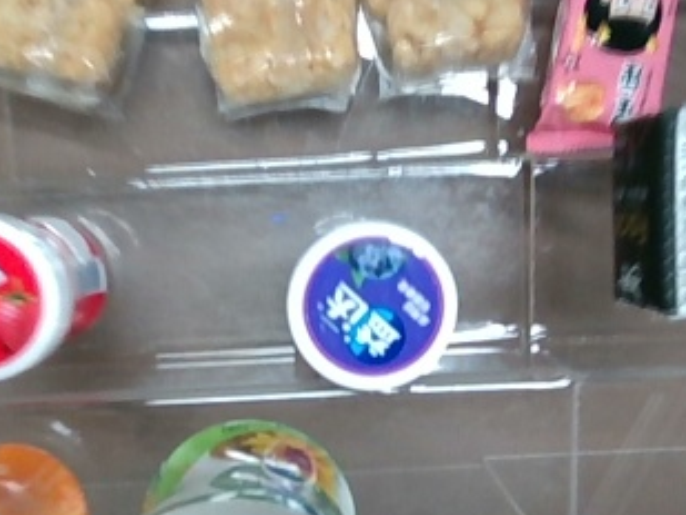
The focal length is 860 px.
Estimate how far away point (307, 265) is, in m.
0.273
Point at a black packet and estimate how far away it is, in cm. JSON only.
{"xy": [673, 156], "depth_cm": 29.6}
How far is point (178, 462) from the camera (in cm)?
18.6
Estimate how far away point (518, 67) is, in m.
0.375
